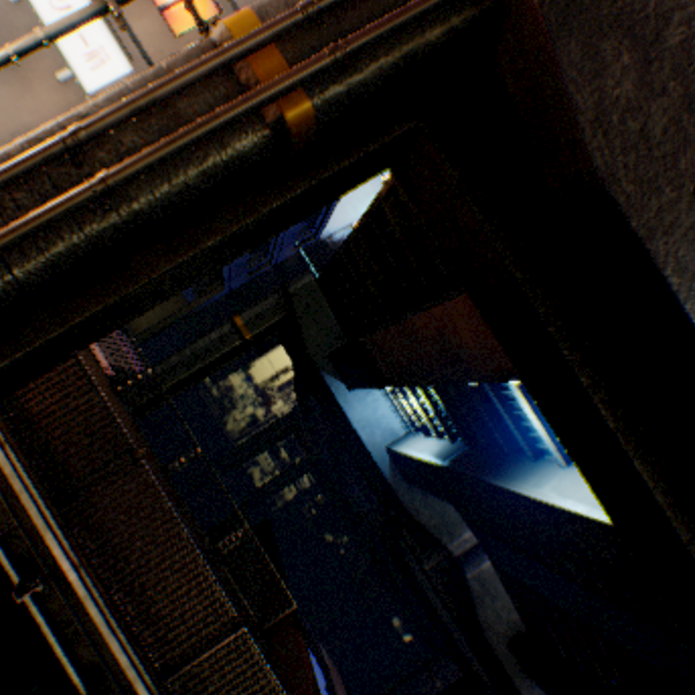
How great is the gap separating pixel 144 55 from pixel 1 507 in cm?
1358

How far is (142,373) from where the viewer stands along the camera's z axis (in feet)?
56.7

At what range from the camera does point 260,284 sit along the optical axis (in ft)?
207

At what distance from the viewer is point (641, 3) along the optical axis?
681 cm

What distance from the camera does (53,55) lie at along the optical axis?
689 inches

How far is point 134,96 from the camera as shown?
6.13m

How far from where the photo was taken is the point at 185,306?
34.3m

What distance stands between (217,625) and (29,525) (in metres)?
2.75

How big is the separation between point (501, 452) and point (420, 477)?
7.98 meters

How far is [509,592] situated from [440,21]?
102 ft

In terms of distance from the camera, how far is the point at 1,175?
584 cm

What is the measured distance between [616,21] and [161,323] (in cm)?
3036

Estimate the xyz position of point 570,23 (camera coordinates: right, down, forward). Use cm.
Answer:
(221, -326, 666)

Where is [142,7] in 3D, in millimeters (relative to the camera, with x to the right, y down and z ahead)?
(-5923, -9776, 18021)

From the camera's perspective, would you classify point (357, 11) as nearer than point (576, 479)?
Yes

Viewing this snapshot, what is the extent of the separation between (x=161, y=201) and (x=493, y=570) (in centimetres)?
3070

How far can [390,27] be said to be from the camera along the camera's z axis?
6626mm

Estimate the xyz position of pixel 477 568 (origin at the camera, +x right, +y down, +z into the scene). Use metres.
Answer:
(6.26, 10.90, 32.90)

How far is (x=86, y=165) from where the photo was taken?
6345 mm
